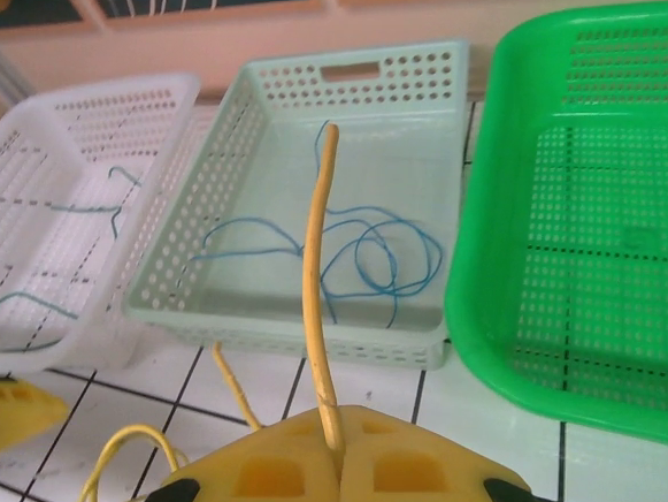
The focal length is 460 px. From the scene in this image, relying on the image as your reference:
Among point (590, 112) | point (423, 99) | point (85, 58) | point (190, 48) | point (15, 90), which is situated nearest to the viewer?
point (590, 112)

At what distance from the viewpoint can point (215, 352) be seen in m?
0.382

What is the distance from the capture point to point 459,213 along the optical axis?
1.089ft

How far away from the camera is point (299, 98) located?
54.9 centimetres

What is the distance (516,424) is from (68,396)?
389 millimetres

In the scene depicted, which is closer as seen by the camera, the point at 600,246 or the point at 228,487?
the point at 228,487

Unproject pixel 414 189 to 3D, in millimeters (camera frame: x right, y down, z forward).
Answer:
(81, -62, 461)

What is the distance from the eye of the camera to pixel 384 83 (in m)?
0.511

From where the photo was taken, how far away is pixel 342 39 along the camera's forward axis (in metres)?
0.546

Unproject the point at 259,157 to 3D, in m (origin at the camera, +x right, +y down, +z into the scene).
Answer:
(-0.090, -0.112, 0.547)

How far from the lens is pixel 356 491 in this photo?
6.0 cm

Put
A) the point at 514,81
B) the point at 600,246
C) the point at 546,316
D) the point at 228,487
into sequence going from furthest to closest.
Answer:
the point at 514,81 > the point at 600,246 > the point at 546,316 > the point at 228,487

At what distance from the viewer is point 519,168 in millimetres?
430

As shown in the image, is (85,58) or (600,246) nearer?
(600,246)

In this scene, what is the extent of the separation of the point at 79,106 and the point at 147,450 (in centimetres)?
42.3

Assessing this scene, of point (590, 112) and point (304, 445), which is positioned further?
point (590, 112)

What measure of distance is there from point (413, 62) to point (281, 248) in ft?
0.791

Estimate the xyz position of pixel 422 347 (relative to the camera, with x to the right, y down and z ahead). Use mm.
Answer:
(55, 60, 281)

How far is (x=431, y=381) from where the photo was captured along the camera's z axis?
34.7 cm

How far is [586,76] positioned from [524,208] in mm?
152

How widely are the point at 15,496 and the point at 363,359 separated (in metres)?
0.312

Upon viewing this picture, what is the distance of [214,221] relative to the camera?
1.554ft

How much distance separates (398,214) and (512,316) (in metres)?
0.146
